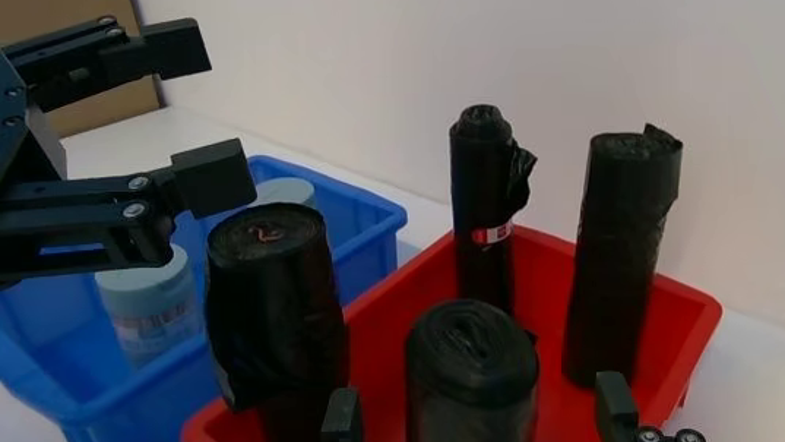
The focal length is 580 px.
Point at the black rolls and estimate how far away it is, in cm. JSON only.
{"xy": [468, 407], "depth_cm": 15.9}
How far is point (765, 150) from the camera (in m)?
0.38
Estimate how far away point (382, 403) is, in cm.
35.5
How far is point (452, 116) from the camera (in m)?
0.52
